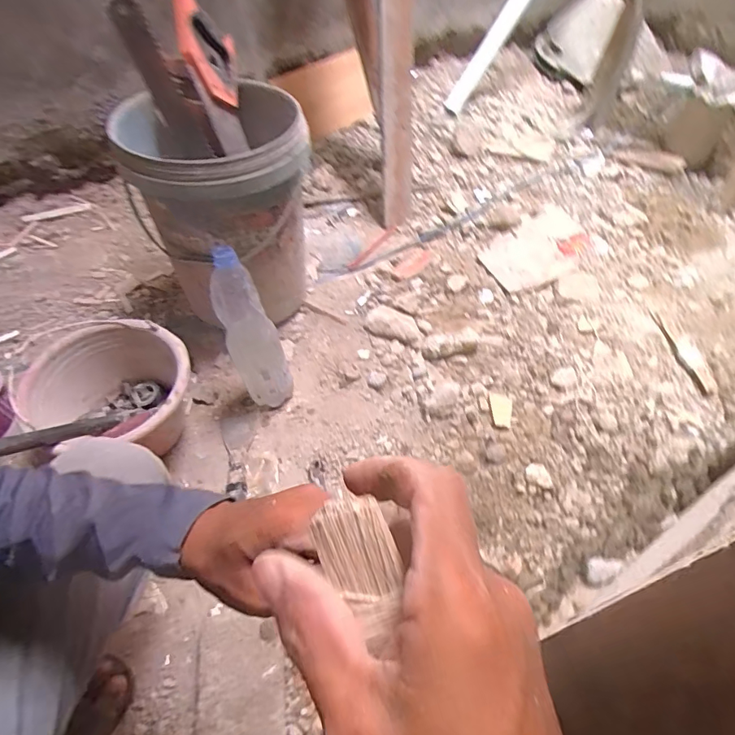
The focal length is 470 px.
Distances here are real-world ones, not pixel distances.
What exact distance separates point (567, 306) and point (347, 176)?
2.422 ft

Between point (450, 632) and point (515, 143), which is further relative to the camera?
point (515, 143)

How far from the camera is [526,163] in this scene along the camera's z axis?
1397 millimetres

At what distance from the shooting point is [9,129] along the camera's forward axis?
3.781 feet

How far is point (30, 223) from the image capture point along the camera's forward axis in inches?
48.96

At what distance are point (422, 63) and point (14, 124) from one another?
48.64 inches

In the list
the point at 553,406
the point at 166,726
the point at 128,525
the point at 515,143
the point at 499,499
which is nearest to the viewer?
the point at 128,525

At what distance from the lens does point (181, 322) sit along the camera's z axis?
3.588ft

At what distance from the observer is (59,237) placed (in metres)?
1.227

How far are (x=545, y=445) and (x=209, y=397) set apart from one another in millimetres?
629

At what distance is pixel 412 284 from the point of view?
109.6cm

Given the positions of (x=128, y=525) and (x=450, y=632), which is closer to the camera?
(x=450, y=632)

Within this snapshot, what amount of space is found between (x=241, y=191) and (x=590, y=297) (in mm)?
740

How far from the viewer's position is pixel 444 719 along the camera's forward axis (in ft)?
0.415

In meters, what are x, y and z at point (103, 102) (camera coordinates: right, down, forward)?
(-0.657, -0.659, 1.198)

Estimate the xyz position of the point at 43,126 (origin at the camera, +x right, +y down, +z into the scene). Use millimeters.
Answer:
(-793, -590, 1179)

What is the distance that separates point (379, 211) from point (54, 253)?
82.3 cm

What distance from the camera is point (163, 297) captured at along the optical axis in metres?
1.118

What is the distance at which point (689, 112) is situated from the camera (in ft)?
4.335

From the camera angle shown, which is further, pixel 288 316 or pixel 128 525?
pixel 288 316

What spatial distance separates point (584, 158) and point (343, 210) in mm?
736

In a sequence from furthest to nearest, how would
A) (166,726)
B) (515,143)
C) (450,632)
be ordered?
1. (515,143)
2. (166,726)
3. (450,632)

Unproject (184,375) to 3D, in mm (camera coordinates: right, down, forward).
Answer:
(-291, 12, 761)
